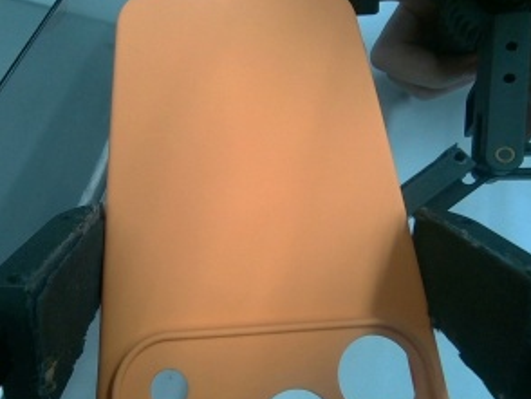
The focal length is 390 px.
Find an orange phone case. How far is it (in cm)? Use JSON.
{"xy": [262, 266], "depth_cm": 8.2}
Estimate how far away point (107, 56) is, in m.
0.23
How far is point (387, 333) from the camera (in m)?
0.08
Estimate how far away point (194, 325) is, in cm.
7.7
